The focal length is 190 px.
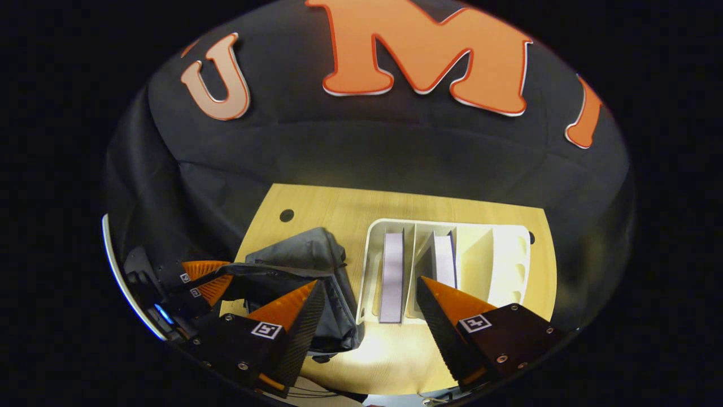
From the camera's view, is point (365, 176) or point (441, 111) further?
point (365, 176)

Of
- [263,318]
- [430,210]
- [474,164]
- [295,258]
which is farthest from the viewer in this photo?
[430,210]

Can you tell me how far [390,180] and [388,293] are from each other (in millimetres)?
385

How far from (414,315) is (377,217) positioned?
34.1cm

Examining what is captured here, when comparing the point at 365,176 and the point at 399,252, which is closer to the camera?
the point at 399,252

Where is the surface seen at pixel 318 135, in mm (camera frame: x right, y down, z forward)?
(-101, -188, 372)

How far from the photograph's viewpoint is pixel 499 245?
11.07 inches

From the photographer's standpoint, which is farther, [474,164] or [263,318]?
[474,164]

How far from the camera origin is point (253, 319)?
73 millimetres

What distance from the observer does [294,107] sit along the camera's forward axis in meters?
0.291

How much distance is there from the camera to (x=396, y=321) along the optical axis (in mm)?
182

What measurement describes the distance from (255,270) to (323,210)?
1.332 feet

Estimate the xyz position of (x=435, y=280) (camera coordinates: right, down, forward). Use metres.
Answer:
(0.100, 0.113, 0.217)

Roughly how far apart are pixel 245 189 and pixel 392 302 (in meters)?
0.737

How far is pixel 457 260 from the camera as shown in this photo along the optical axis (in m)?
0.428

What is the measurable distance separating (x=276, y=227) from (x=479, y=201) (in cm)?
70.8

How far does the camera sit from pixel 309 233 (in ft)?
1.603

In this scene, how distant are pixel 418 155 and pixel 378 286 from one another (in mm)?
381

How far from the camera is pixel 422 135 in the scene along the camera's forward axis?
324 mm

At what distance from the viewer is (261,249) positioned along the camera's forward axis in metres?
0.467

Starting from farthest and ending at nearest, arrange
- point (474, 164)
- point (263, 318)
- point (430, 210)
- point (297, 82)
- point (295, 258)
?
point (430, 210) → point (295, 258) → point (474, 164) → point (297, 82) → point (263, 318)

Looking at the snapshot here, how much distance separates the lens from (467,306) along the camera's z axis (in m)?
0.084

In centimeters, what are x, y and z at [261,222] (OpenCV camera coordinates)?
(-36.9, 5.8, 58.2)
